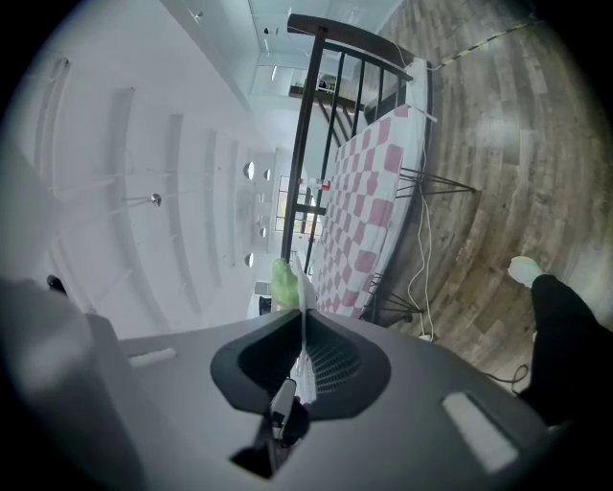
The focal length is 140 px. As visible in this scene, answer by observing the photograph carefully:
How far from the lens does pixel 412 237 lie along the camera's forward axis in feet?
3.62

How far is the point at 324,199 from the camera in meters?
1.20

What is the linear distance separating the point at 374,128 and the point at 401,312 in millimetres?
1326

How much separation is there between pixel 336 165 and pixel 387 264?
1.02 m

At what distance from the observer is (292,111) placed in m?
2.82

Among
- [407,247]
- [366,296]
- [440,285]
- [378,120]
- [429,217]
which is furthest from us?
[407,247]

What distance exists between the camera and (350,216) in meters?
0.64

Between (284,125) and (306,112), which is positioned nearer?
(306,112)

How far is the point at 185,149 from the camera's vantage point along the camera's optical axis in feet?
8.30

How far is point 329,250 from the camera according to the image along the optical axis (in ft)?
2.91

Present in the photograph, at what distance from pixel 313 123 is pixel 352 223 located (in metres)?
2.61

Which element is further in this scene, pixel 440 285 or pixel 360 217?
pixel 440 285

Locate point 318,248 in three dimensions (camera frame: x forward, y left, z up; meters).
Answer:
(1.185, -0.089, -0.052)

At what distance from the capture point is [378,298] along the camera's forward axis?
1.36 metres

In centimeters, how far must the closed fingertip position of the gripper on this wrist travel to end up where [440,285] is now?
120.0

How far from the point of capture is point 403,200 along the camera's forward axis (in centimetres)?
111.6

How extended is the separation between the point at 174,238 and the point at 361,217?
408.0 centimetres

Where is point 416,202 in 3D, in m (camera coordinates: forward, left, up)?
(1.071, -0.948, 0.347)

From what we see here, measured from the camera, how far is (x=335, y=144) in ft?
7.38

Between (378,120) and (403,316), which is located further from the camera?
(403,316)

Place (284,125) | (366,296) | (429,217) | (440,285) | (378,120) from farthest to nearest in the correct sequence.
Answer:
(284,125) > (429,217) > (440,285) > (366,296) > (378,120)

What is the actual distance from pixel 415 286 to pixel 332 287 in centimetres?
80.8

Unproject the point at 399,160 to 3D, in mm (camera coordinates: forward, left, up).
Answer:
(380, -294, 261)

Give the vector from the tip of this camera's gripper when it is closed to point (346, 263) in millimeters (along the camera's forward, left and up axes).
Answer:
(522, -179, -39)

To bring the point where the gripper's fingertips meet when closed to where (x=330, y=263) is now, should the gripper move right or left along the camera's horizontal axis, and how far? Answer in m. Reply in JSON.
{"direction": "right", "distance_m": 0.144}

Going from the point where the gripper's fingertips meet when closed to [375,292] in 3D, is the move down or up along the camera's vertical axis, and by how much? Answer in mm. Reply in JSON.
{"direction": "down", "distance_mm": 477}

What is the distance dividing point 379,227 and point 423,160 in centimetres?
109.3
